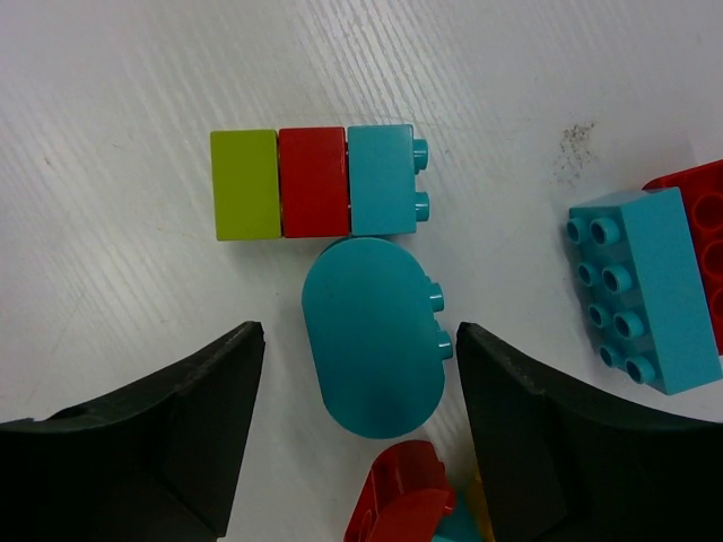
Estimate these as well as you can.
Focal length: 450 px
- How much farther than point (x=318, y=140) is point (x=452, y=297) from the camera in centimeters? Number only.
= 3.8
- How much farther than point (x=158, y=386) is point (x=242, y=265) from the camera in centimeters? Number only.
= 7.1
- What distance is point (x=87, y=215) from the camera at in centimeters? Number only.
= 15.8
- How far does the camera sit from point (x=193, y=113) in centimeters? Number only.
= 15.5
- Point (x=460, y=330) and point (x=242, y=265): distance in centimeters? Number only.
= 8.0
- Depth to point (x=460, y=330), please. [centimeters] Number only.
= 14.5
